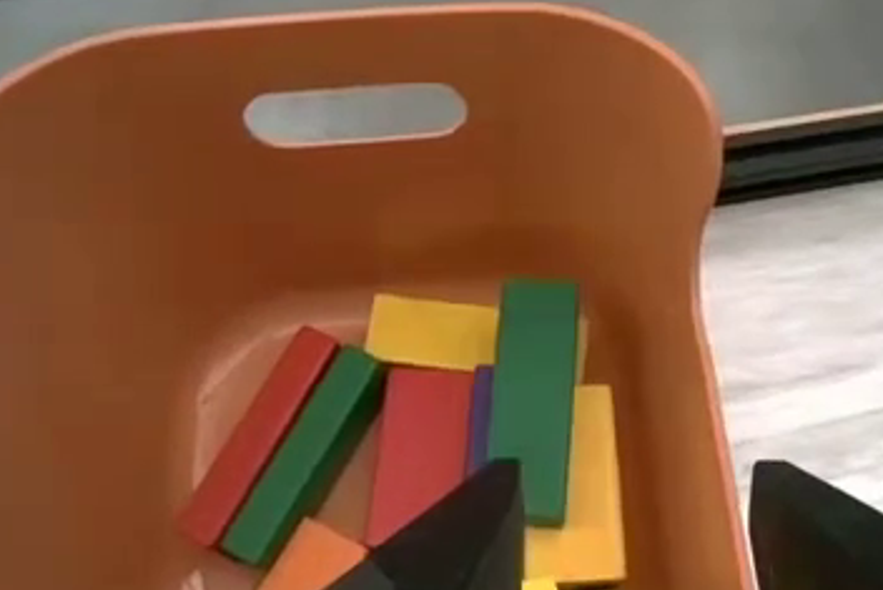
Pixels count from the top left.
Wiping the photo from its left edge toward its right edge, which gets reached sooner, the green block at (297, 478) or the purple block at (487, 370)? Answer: the green block
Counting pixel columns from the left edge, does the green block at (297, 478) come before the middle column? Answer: yes
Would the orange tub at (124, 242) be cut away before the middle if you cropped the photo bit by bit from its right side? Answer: no
